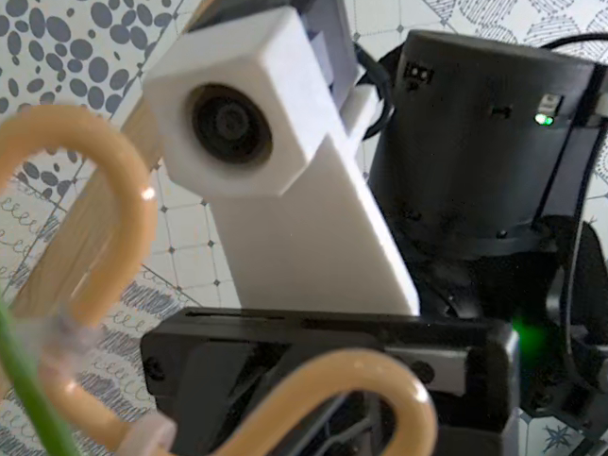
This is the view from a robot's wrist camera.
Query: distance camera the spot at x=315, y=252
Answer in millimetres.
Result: 173 mm
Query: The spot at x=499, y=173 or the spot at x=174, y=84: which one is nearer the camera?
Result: the spot at x=174, y=84
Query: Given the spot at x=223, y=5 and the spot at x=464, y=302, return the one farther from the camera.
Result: the spot at x=464, y=302
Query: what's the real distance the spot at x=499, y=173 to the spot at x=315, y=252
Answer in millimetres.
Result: 83 mm
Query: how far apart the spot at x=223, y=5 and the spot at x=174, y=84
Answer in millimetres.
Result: 29 mm
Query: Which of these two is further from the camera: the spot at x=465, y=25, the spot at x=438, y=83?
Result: the spot at x=465, y=25
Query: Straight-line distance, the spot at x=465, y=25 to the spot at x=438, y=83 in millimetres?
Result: 465 mm
